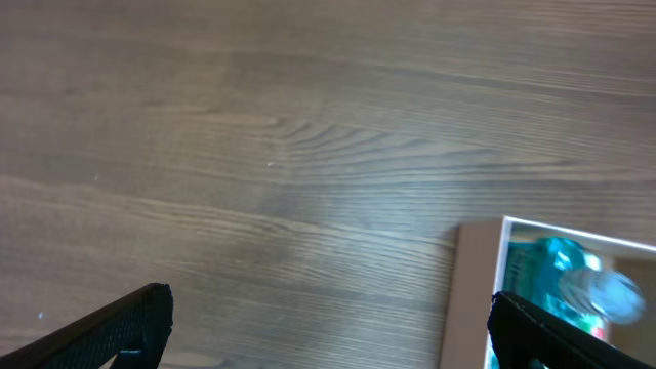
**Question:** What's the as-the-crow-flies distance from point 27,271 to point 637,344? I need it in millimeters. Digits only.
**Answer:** 661

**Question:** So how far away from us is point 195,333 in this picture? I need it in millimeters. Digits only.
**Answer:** 366

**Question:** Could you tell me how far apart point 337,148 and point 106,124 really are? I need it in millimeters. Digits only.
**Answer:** 288

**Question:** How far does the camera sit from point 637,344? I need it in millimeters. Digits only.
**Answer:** 336

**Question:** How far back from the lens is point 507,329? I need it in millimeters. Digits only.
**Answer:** 86

